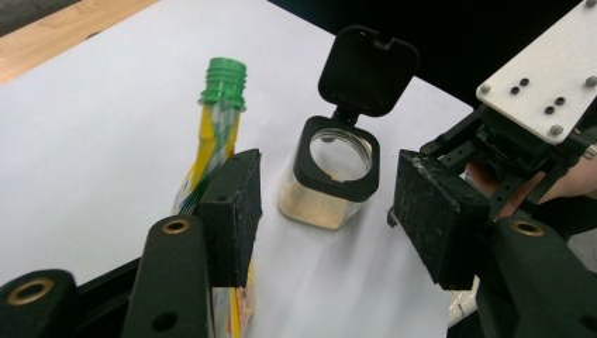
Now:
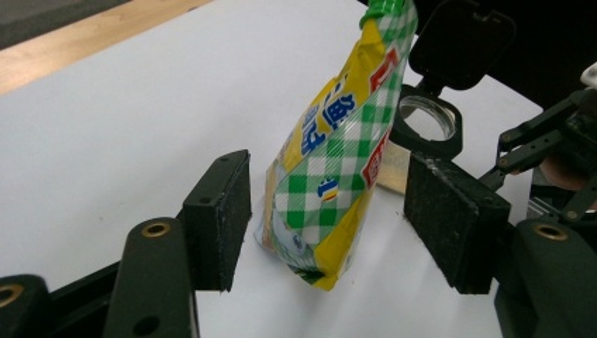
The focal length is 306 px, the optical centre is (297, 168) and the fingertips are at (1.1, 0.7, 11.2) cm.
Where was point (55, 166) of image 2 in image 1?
out of view
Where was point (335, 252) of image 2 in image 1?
out of view
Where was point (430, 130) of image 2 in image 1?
[349, 162]
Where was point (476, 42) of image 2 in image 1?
[383, 70]
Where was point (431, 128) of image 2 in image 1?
[351, 161]
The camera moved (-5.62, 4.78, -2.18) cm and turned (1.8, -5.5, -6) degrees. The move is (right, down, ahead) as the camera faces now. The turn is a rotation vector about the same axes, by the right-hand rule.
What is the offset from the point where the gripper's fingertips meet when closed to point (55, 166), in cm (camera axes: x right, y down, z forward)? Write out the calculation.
Same point in image 1: out of view, so can't triangulate
Depth ≈ 25.5 cm
Right of the camera ≈ -20.4 cm
Down from the camera ≈ -0.1 cm
From the fingertips = (right, down, depth) - fingertips = (-20.4, -0.1, 25.5) - (1.1, 0.7, 11.2) = (-21.5, -0.8, 14.3) cm
If I closed now, would that point be between the fingertips? no
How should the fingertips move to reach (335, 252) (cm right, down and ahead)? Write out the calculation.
Same point in image 1: out of view, so can't triangulate
Depth ≈ 16.4 cm
Right of the camera = (x - centre x) · depth / focal length = (335 - 297) · 16.4 / 306 = 2.0 cm
Down from the camera = (y - centre y) · depth / focal length = (252 - 168) · 16.4 / 306 = 4.5 cm
From the fingertips = (right, down, depth) - fingertips = (2.0, 4.5, 16.4) - (1.1, 0.7, 11.2) = (0.9, 3.8, 5.2) cm
If I closed now, would that point be between the fingertips? no
